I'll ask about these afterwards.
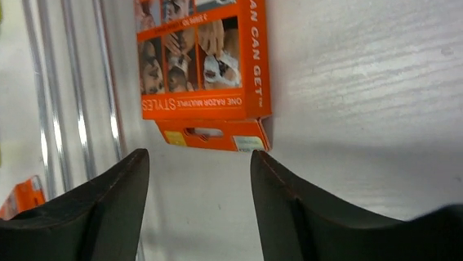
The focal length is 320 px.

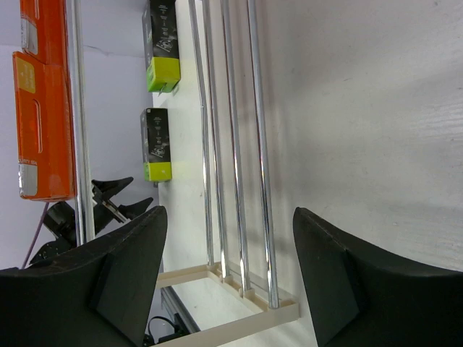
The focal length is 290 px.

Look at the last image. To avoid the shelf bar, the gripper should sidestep right.
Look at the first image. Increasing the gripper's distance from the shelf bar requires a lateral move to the right.
